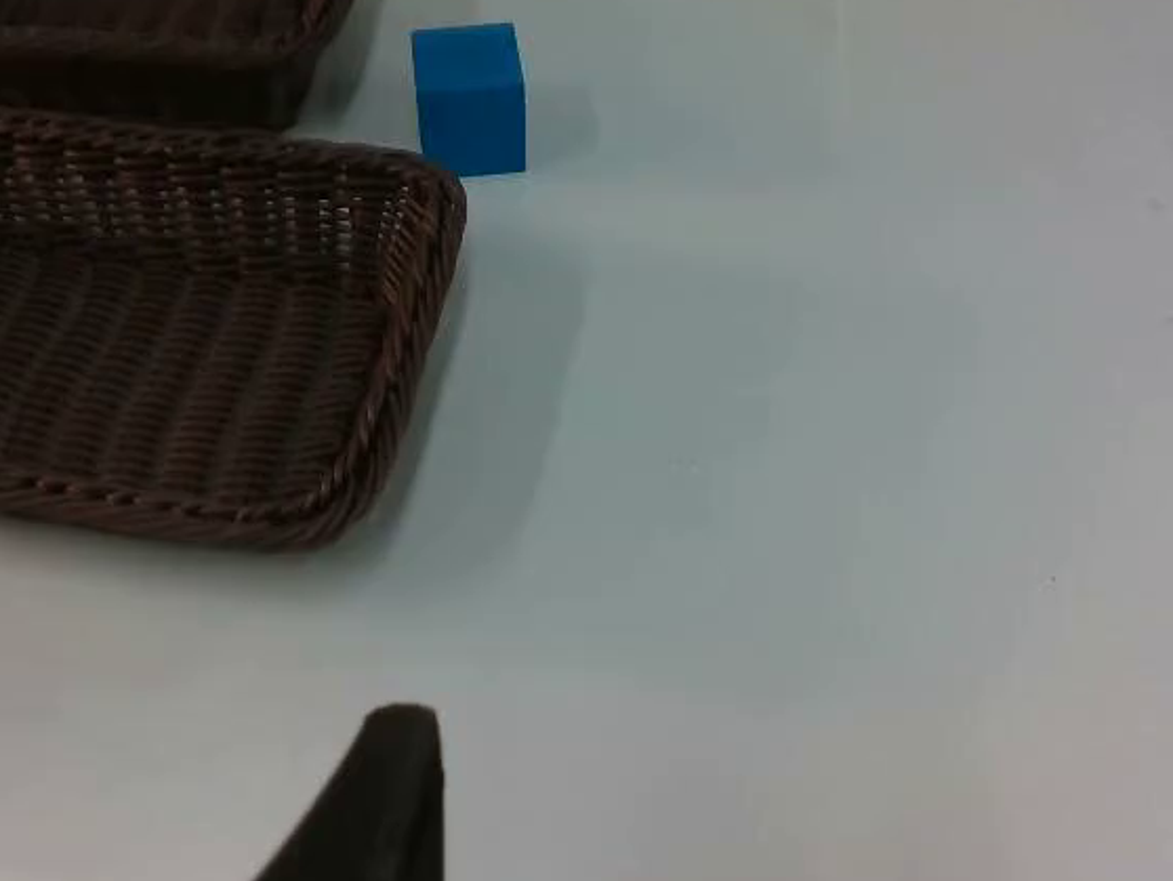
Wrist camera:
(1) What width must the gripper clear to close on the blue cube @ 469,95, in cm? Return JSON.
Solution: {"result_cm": 4.8}
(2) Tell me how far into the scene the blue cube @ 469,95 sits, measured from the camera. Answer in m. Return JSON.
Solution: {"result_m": 0.571}
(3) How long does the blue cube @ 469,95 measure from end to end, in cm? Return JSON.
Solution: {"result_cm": 6.8}
